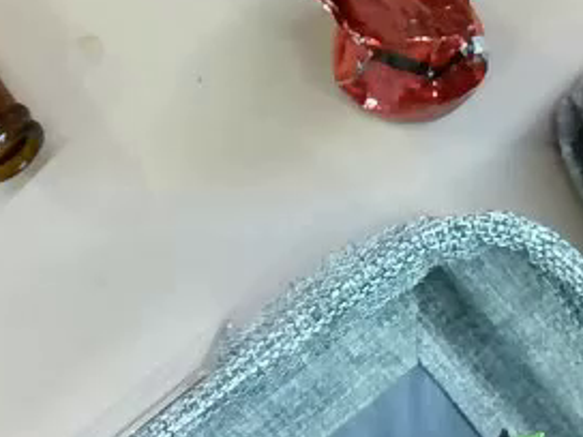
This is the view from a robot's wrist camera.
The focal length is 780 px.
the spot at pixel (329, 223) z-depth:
253 mm
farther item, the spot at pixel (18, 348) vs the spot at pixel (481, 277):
The spot at pixel (18, 348)
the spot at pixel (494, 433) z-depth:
226 mm
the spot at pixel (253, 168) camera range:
259 mm
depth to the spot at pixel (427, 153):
253 mm
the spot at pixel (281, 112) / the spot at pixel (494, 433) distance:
125 mm
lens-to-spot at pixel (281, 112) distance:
260 mm
